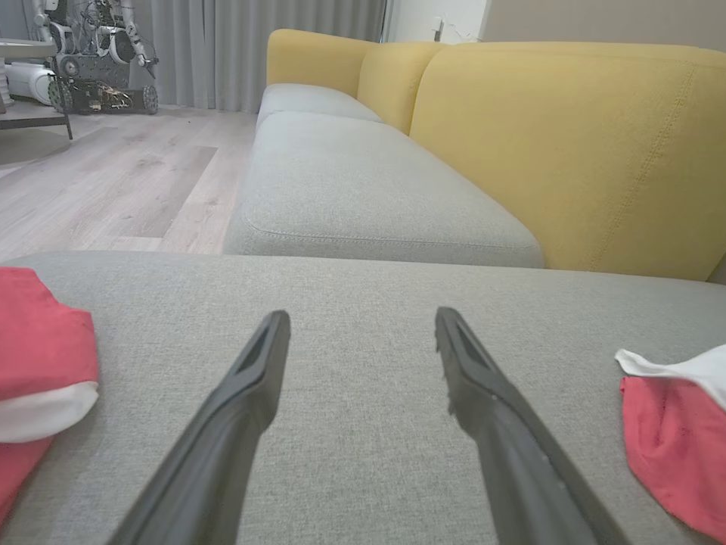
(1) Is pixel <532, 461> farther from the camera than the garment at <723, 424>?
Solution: no
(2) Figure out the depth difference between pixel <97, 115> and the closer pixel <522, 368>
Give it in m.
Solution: ~2.238 m
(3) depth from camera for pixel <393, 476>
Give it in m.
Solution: ~0.197 m
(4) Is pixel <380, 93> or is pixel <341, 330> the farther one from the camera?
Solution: pixel <380, 93>
